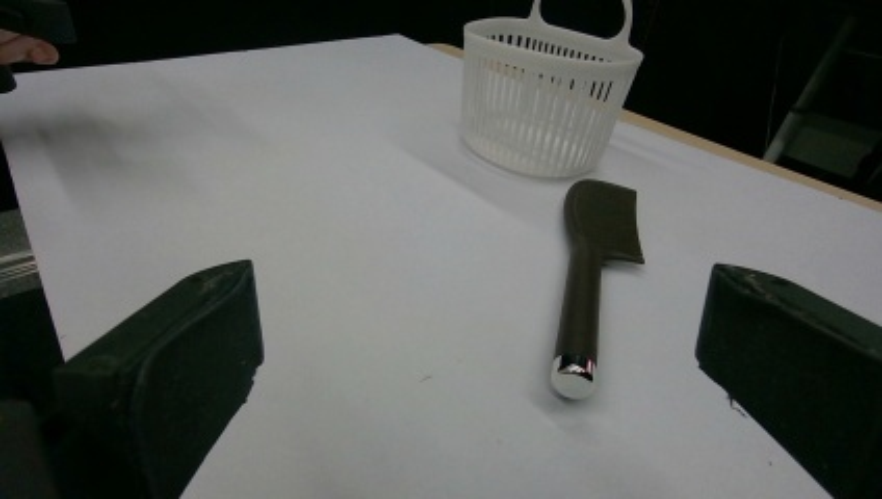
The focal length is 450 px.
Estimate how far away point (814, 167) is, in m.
1.399
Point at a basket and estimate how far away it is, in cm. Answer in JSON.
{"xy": [546, 75], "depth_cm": 30.8}
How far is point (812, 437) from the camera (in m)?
0.068
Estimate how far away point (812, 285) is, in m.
0.280
